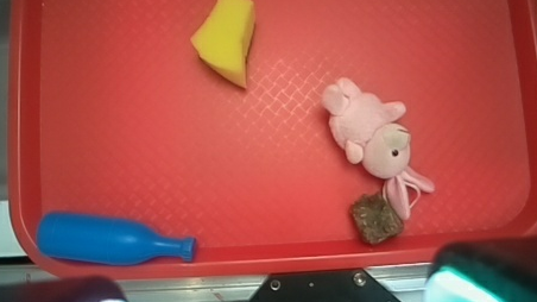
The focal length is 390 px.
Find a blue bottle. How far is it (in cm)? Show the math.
Position in the image: (114, 239)
Opposite edges: (37, 232), (194, 252)
Size in the image = √((194 − 37)² + (252 − 232)²) = 158 px
Physical size ≈ 11.9 cm
Depth = focal length × physical size ÷ size in the image = 390 × 11.9 ÷ 158 = 29.4 cm
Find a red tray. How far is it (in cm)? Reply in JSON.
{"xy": [283, 228], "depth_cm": 30.3}
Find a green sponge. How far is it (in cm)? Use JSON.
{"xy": [226, 38], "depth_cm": 29.8}
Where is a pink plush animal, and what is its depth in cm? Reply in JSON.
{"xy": [370, 133], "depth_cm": 28.7}
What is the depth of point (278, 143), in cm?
30.9
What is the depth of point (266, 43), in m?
0.32
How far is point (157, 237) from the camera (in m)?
0.28
